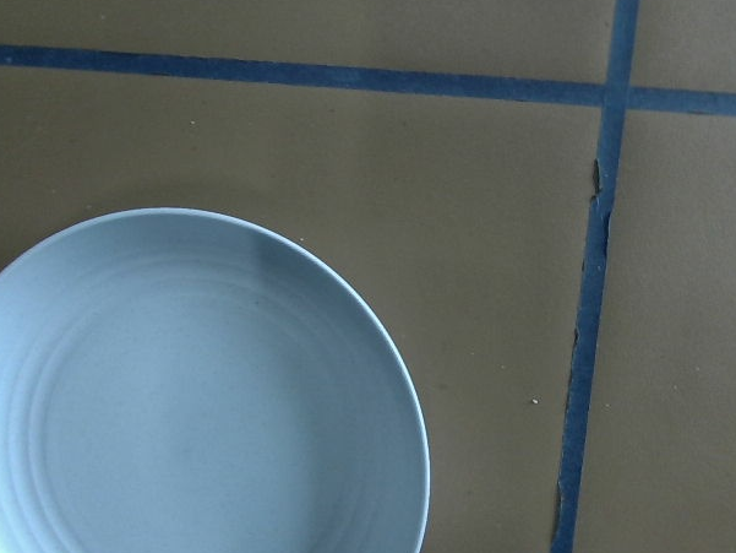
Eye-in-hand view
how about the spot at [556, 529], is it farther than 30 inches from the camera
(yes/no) No
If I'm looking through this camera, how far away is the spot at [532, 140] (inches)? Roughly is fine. It's about 10 inches away.
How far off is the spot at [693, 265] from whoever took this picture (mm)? Roughly 259 millimeters from the viewpoint.
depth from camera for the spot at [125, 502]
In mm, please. It's about 275 millimeters away.
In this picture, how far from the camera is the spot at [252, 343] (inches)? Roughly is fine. About 11 inches.
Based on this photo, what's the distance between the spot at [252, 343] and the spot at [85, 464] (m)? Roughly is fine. ~0.10 meters
